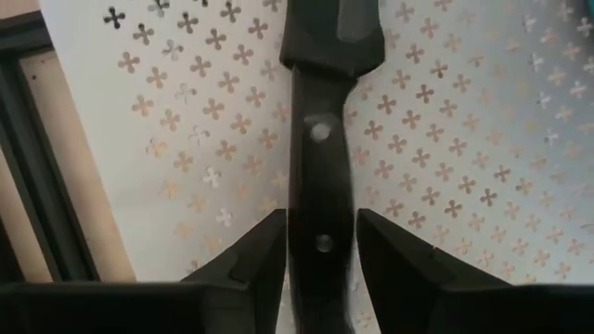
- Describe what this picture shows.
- A long black object with two round spots along it lies on a pale surface printed with small brown cross-shaped flowers, with two dark gripper fingers at the bottom edge.
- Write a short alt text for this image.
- Dark gripper fingers on either side of a long black handle-like object on a flower-patterned surface.
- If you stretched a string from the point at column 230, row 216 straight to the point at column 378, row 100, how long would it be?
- 7.3 cm.
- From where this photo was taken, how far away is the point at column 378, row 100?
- 11.7 cm.
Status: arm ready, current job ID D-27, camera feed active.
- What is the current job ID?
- The current job ID is D-27.
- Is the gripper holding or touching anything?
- Its fingers are on either side of a long black handle-like object, but it isn't clear whether they are gripping it.
